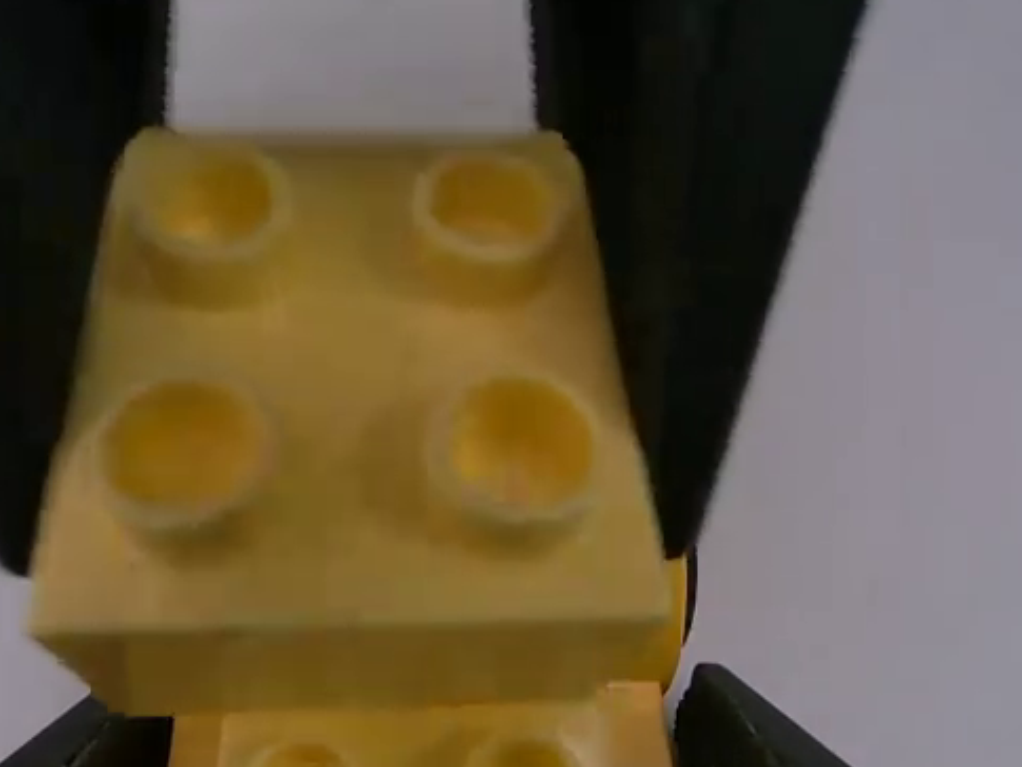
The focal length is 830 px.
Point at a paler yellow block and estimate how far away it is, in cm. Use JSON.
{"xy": [348, 481], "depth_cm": 4.9}
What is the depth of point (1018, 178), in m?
0.15
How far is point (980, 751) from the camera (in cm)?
10.0
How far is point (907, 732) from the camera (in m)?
0.10
